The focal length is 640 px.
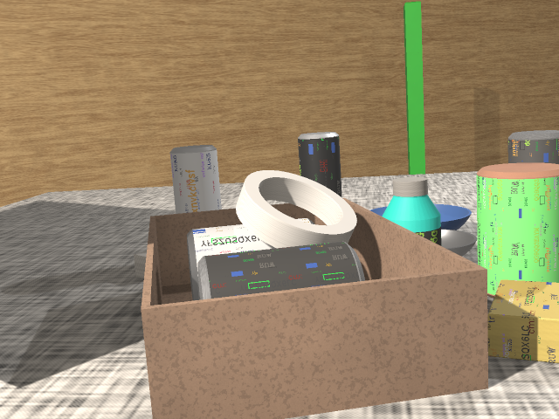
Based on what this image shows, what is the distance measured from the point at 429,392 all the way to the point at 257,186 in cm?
22.7

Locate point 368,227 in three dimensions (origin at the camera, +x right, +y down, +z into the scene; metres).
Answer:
(0.080, 0.016, 0.580)

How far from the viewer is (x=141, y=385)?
424mm

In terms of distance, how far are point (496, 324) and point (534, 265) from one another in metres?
0.118

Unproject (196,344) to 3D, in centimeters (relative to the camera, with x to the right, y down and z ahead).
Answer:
(-4.6, 7.4, 35.1)

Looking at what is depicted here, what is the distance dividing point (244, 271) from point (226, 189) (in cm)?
92.4

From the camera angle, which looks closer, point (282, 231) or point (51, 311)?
point (282, 231)

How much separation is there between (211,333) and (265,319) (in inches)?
1.22

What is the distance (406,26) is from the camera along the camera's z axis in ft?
8.866

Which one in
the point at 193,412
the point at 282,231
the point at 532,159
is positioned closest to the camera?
the point at 193,412

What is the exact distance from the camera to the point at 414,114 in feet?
9.064

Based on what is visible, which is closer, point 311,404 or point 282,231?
point 311,404

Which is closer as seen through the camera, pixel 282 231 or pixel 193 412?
pixel 193 412

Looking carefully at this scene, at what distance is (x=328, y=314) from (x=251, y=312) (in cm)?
4.4

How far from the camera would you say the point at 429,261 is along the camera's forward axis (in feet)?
1.469

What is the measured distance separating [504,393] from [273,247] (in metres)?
0.213

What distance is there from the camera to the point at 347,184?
1.300m

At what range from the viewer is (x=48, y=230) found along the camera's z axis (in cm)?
101.4

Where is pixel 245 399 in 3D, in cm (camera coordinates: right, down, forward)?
(-1.9, 10.8, 36.1)

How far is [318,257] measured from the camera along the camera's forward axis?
1.435 ft

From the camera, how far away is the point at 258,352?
1.176 feet

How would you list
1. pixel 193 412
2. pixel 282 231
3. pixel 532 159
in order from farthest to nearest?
pixel 532 159 > pixel 282 231 > pixel 193 412

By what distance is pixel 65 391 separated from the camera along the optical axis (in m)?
0.422
